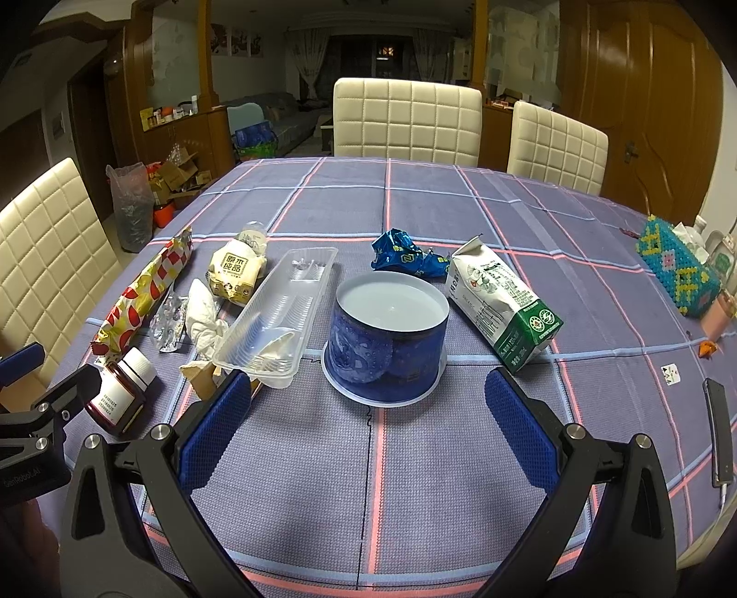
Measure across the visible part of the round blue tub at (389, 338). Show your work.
True size ≈ 8.6 cm
Edge pixels: (374, 405), (401, 273)
Size in the image = sqrt((401 - 374)^2 + (405 - 273)^2) = 135 px
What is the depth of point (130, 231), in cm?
160.0
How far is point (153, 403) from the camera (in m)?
0.17
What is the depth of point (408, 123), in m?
0.63
